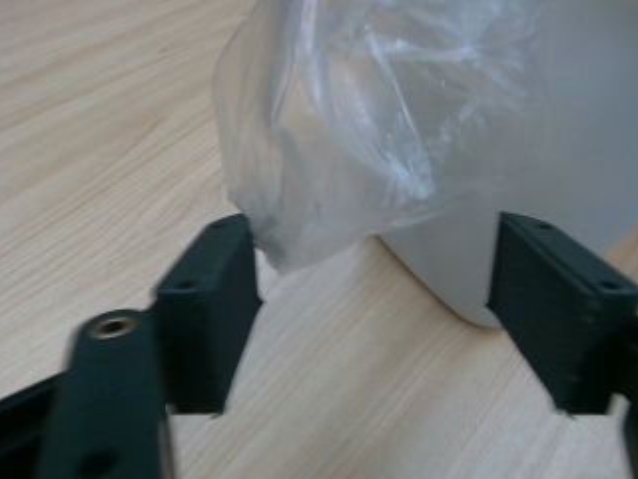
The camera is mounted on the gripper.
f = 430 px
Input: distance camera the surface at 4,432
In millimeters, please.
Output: Approximately 65 millimeters.
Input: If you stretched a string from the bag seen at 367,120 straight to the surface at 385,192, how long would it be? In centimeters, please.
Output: Approximately 1.5 centimeters.
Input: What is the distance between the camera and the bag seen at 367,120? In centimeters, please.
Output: Approximately 8.9 centimeters.
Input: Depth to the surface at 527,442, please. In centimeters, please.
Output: Approximately 16.7 centimeters.
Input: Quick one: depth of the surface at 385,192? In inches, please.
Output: Approximately 3.5 inches.
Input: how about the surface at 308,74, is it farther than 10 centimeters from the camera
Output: Nope.
